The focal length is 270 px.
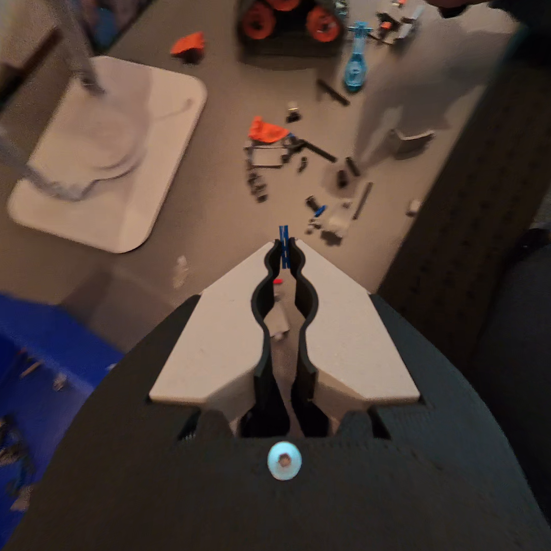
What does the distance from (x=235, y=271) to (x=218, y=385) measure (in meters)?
0.049

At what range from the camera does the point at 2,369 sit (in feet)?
0.940

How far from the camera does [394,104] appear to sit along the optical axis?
1.008 feet

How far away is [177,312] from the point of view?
0.089 meters

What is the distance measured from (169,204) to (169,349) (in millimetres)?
270

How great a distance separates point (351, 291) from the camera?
0.096m

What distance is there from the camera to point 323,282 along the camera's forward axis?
0.328ft

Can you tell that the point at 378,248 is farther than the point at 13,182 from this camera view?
No

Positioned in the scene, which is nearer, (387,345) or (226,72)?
(387,345)

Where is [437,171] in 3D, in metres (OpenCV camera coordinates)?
(0.178, -0.114, 0.290)

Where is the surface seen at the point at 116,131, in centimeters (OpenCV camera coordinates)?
(-18.1, -16.6, 32.0)

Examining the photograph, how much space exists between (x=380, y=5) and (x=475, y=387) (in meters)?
0.449

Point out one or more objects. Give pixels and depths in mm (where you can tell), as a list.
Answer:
- blue bin (12, 386): 289 mm
- thin blue pin (284, 248)
- grey table (207, 226): 303 mm

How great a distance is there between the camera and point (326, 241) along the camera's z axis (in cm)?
28.9

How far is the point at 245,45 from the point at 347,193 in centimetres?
22.3

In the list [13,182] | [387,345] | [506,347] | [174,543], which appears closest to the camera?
[174,543]

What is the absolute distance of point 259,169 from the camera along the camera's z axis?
0.309 m

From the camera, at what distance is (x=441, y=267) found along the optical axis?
25.4 cm
